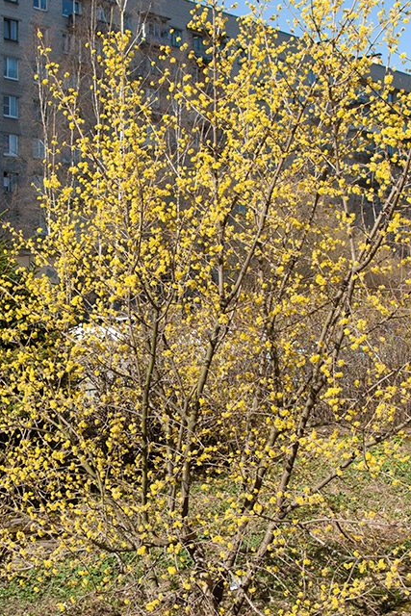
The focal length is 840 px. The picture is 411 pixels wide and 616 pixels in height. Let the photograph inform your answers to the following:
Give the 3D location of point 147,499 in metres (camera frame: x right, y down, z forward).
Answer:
(-0.32, 1.07, 4.70)

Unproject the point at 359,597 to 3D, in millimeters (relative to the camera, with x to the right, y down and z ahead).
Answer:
(726, 1364, 3973)

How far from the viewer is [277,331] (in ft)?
14.9

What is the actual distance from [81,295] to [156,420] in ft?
2.87

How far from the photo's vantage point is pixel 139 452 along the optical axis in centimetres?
518

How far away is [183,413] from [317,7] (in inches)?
86.4

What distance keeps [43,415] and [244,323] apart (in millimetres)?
1261

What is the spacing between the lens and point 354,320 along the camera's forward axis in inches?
161

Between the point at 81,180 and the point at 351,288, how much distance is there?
177 centimetres

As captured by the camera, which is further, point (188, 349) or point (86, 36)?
point (86, 36)

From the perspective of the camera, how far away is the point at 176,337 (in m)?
5.04

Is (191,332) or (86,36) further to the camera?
(86,36)

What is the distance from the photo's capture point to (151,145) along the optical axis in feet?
15.5

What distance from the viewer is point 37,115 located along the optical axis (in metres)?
31.8

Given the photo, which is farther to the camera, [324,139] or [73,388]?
[73,388]

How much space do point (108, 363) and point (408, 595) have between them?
2.11 m

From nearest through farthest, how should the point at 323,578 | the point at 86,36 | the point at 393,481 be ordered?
the point at 393,481 → the point at 323,578 → the point at 86,36

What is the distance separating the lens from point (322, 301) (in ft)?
14.9

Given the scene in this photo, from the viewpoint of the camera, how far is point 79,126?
16.6 feet

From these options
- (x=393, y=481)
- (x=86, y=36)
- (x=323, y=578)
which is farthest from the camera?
(x=86, y=36)

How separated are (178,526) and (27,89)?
98.8 feet

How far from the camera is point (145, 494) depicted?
15.3ft

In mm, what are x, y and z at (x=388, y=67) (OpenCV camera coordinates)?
(971, -1276, 4529)
